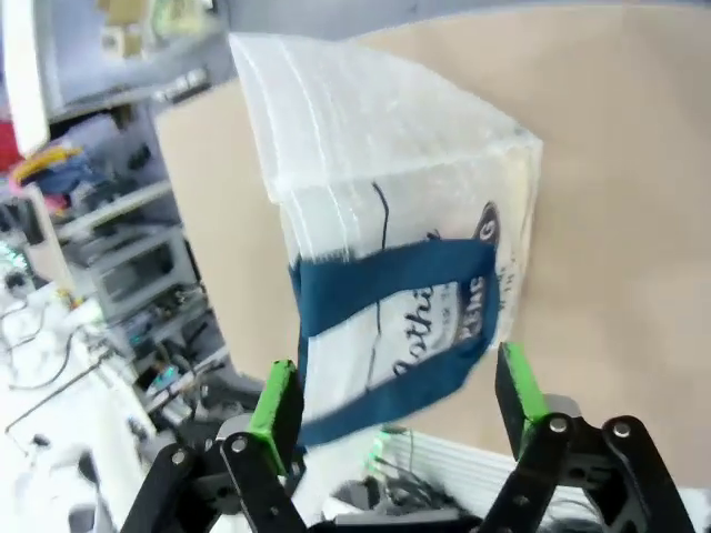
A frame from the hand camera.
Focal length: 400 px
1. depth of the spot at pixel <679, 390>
approximately 34.0 centimetres
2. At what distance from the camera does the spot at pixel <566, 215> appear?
approximately 37.2 centimetres
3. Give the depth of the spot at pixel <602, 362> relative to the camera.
approximately 39.6 centimetres
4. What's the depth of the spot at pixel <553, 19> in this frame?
approximately 29.6 centimetres
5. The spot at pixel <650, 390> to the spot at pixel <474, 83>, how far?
approximately 39.8 centimetres
